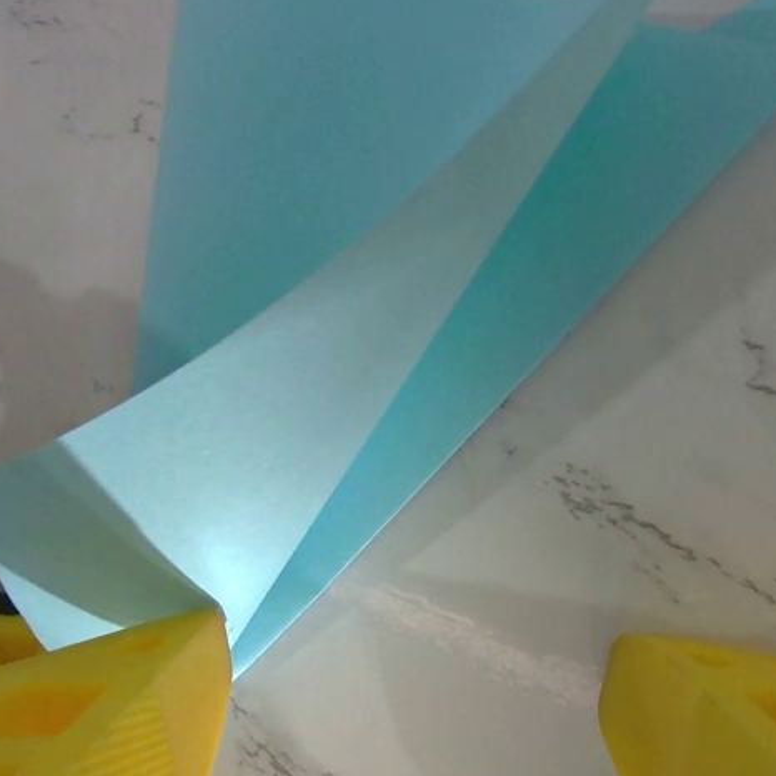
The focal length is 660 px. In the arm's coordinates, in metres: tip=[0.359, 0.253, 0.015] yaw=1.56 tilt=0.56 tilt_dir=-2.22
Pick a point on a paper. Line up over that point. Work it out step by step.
Paper: at (232, 488)
Where the gripper would land: (456, 623)
Gap right in the image ~ -0.026 m
Gap up in the image ~ 0.023 m
Image right, in the arm's axes = (cos(yaw), sin(yaw)) = (cos(1.56), sin(1.56)) = (0.011, 1.000)
Image up, in the arm's axes = (-sin(yaw), cos(yaw)) = (-1.000, 0.011)
Move = gap right * image right + gap up * image up = -0.026 * (0.011, 1.000) + 0.023 * (-1.000, 0.011) = (-0.023, -0.026) m
New position = tip + move = (0.359, 0.253) + (-0.023, -0.026) = (0.336, 0.227) m
Length of the move = sqrt((-0.023)**2 + (-0.026)**2) = 0.035 m
Already lined up (within 0.02 m)? 0.035 >= 0.02, so no
